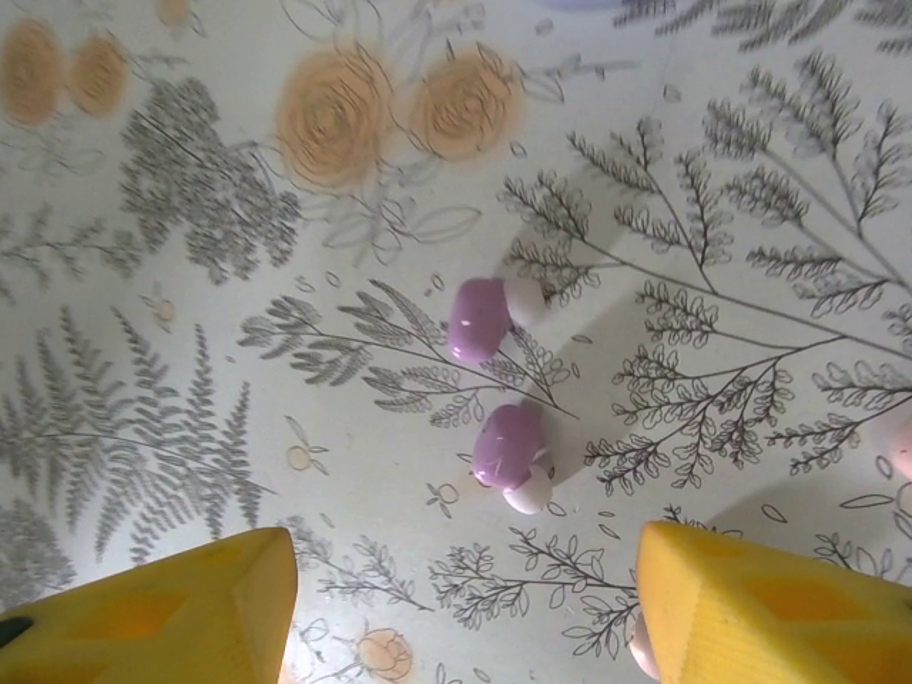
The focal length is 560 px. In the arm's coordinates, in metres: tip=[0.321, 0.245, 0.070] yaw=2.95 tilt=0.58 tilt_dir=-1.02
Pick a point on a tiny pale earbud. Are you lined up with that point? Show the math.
Tiny pale earbud: at (510, 441)
Going straight down, the gripper lands at: (547, 477)
Error right in the image ≈ -0.006 m
Error up in the image ≈ 0.010 m
Image right, in the arm's axes = (cos(yaw), sin(yaw)) = (cos(2.95), sin(2.95)) = (-0.982, 0.190)
Image up, in the arm's axes = (-sin(yaw), cos(yaw)) = (-0.190, -0.982)
Move = error right × image right + error up × image up = -0.006 × (-0.982, 0.190) + 0.010 × (-0.190, -0.982) = (0.004, -0.011) m
Target = tip + move = (0.321, 0.245) + (0.004, -0.011) = (0.325, 0.234) m
Distance to move = √(0.004² + (-0.011)²) = 0.012 m
Lined up (within 0.02 m)? 0.012 < 0.02, so yes
